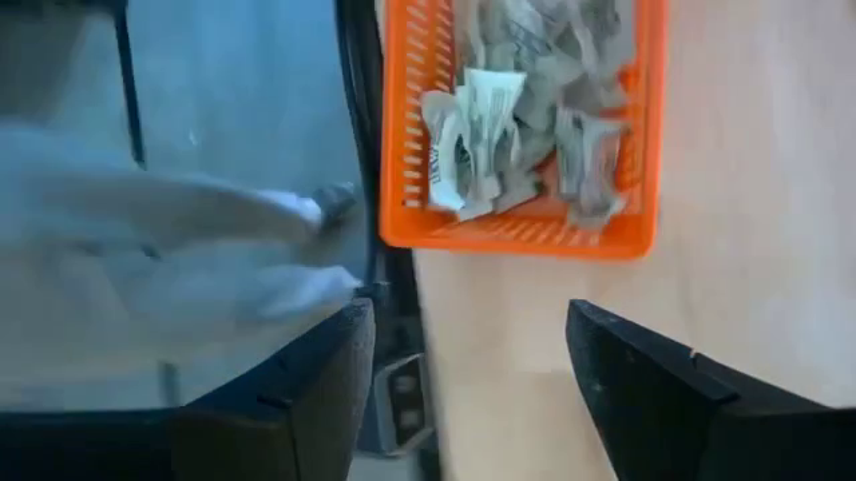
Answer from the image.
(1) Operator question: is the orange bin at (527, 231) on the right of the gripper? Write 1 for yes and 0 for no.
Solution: 1
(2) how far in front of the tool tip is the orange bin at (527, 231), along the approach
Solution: Something like 9.2 centimetres.
